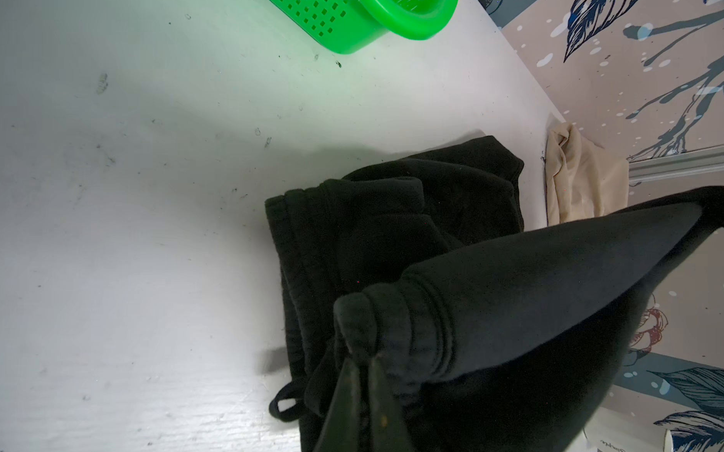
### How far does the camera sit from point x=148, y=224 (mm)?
~164 millimeters

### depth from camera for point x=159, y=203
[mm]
~168 millimeters

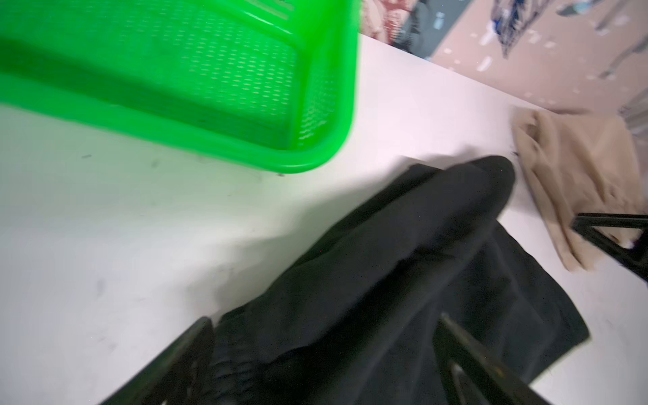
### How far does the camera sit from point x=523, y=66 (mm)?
~455 millimeters

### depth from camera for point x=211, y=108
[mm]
~252 millimeters

